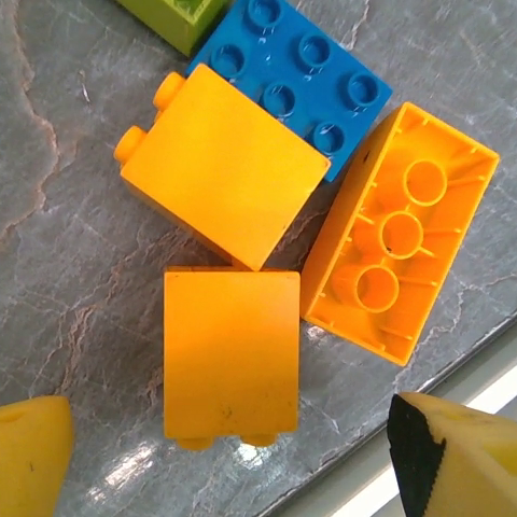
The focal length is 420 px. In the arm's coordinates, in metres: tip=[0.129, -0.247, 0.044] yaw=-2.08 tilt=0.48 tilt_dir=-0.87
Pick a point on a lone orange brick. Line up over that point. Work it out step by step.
Lone orange brick: at (231, 350)
Where the gripper would land: (222, 411)
Offset right in the image ~ 0.002 m
Offset up in the image ~ 0.014 m
Image right, in the arm's axes = (cos(yaw), sin(yaw)) = (cos(-2.08), sin(-2.08)) = (-0.487, -0.873)
Image up, in the arm's axes = (-sin(yaw), cos(yaw)) = (0.873, -0.487)
Move = offset right * image right + offset up * image up = 0.002 * (-0.487, -0.873) + 0.014 * (0.873, -0.487) = (0.011, -0.009) m
New position = tip + move = (0.129, -0.247) + (0.011, -0.009) = (0.140, -0.256) m
Distance to move = sqrt(0.011**2 + (-0.009)**2) = 0.014 m
Lined up to begin with (within 0.02 m)? 0.014 < 0.02, so yes
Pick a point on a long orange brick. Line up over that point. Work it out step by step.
Long orange brick: at (397, 242)
Where the gripper would land: (222, 411)
Offset right in the image ~ 0.053 m
Offset up in the image ~ 0.039 m
Image right, in the arm's axes = (cos(yaw), sin(yaw)) = (cos(-2.08), sin(-2.08)) = (-0.487, -0.873)
Image up, in the arm's axes = (-sin(yaw), cos(yaw)) = (0.873, -0.487)
Move = offset right * image right + offset up * image up = 0.053 * (-0.487, -0.873) + 0.039 * (0.873, -0.487) = (0.008, -0.065) m
New position = tip + move = (0.129, -0.247) + (0.008, -0.065) = (0.137, -0.312) m
Distance to move = sqrt(0.008**2 + (-0.065)**2) = 0.065 m
Lined up to begin with (within 0.02 m)? 0.065 >= 0.02, so no
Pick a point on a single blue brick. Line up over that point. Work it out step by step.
Single blue brick: at (295, 75)
Where the gripper would land: (222, 411)
Offset right in the image ~ 0.023 m
Offset up in the image ~ 0.083 m
Image right, in the arm's axes = (cos(yaw), sin(yaw)) = (cos(-2.08), sin(-2.08)) = (-0.487, -0.873)
Image up, in the arm's axes = (-sin(yaw), cos(yaw)) = (0.873, -0.487)
Move = offset right * image right + offset up * image up = 0.023 * (-0.487, -0.873) + 0.083 * (0.873, -0.487) = (0.061, -0.060) m
New position = tip + move = (0.129, -0.247) + (0.061, -0.060) = (0.190, -0.307) m
Distance to move = sqrt(0.061**2 + (-0.060)**2) = 0.086 m
Lined up to begin with (within 0.02 m)? 0.086 >= 0.02, so no
